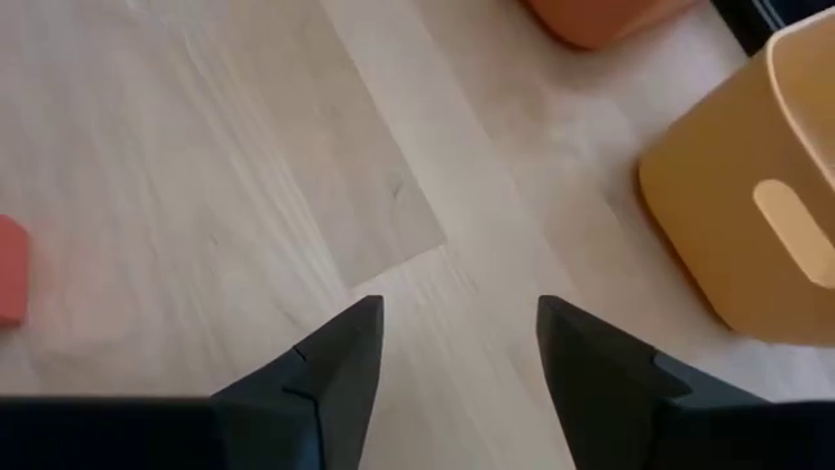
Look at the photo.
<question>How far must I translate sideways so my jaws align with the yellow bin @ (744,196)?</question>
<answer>Right: 0.124 m</answer>
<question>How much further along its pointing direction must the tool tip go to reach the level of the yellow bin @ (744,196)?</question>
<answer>0.073 m</answer>
